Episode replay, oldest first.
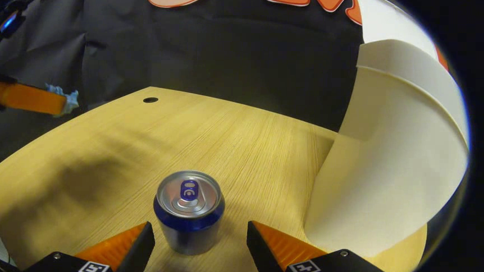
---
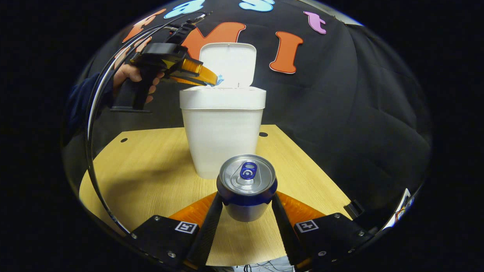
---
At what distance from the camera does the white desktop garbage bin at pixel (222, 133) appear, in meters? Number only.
0.270

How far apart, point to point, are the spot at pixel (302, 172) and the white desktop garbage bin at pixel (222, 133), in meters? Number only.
0.326

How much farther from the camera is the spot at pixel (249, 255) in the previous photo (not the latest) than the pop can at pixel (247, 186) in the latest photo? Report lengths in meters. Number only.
0.074

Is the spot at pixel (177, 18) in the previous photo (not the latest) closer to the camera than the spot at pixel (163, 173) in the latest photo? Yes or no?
No

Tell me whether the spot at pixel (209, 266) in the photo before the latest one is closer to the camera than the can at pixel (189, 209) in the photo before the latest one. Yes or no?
No

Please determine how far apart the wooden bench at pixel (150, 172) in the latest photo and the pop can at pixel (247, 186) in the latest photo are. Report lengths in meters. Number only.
0.399

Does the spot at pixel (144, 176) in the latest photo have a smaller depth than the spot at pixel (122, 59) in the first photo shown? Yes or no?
Yes

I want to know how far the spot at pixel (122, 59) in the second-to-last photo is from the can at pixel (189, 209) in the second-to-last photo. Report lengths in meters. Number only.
0.629

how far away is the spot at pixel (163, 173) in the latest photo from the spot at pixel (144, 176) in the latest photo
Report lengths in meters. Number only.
0.078

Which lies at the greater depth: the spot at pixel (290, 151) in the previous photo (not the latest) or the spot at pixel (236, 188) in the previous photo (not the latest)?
spot at pixel (290, 151) in the previous photo (not the latest)

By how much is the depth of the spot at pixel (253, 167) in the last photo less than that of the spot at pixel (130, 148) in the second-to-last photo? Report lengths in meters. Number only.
0.192

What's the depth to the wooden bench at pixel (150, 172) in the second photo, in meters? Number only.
0.324

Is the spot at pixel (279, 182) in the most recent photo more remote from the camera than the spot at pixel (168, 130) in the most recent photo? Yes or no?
No

